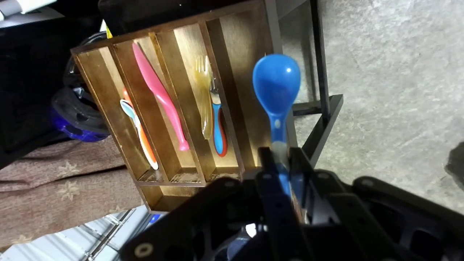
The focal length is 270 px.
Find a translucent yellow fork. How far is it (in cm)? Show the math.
Pixel: (203, 74)
Edge pixels: (202, 55), (204, 137)
Apparent span = sqrt((204 - 202)^2 + (137 - 55)^2) = 82 px
Physical span ≈ 12.1 cm
Depth = focal length * physical span / apparent span = 270 * 12.1 / 82 = 39.8 cm
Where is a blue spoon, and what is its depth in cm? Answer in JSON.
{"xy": [276, 71], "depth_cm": 15.4}
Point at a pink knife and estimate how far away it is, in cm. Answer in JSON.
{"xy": [150, 77], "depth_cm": 37.7}
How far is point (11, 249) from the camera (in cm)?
105.2
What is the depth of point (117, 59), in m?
0.362
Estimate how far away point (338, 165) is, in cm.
113.9
